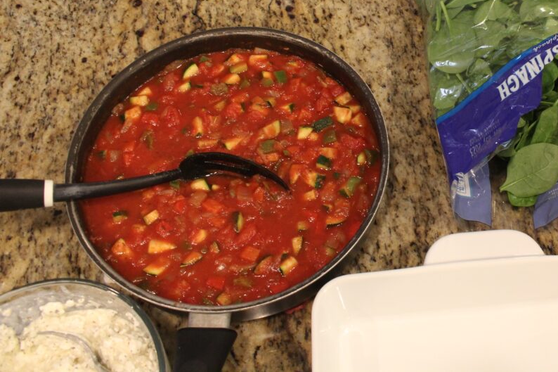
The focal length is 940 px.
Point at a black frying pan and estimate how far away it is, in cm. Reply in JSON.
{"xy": [217, 318], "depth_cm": 77.5}
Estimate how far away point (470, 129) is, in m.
0.888
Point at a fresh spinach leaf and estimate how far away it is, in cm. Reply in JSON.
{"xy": [533, 169], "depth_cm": 88.3}
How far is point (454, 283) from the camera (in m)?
0.782
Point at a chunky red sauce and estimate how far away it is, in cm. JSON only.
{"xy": [233, 209], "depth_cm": 84.7}
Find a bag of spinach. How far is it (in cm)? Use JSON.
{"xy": [516, 88], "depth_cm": 87.7}
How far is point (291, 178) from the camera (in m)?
0.860
